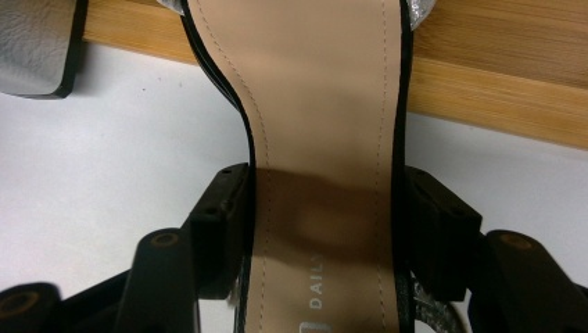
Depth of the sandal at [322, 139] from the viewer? 0.080 m
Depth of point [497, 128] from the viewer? 0.119 m
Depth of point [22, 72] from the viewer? 0.123 m
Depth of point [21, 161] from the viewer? 0.160 m
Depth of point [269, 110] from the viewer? 0.083 m
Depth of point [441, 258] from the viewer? 0.067 m
